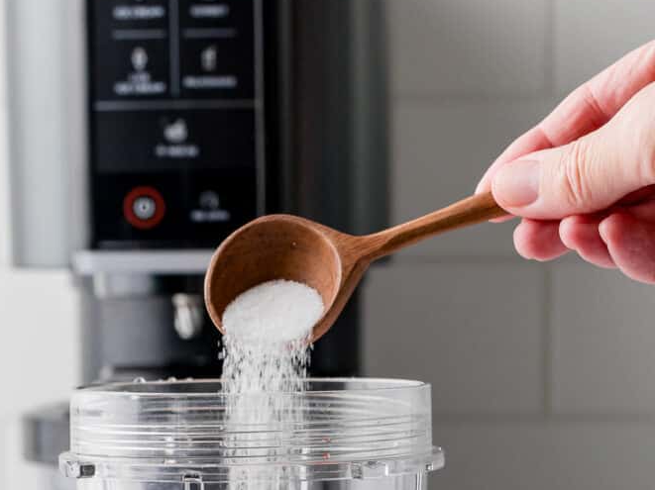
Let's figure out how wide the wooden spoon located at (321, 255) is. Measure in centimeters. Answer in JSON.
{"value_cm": 3.1}
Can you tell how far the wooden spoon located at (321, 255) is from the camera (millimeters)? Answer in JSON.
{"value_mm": 714}
